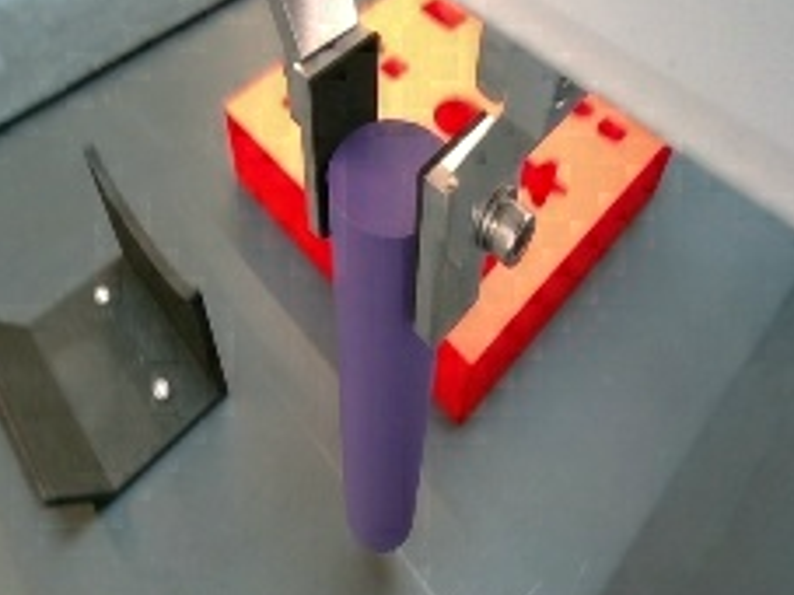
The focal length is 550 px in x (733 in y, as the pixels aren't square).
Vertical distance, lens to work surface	28.7 centimetres.
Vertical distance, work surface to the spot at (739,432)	2.3 centimetres.
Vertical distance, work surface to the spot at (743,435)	2.4 centimetres.
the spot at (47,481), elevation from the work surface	3.3 centimetres.
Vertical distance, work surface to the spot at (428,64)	4.9 centimetres.
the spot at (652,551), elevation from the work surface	1.7 centimetres.
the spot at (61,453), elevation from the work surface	2.2 centimetres.
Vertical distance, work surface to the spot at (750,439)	2.8 centimetres.
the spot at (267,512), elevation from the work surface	0.0 centimetres.
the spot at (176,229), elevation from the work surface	0.0 centimetres.
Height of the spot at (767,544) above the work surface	5.1 centimetres.
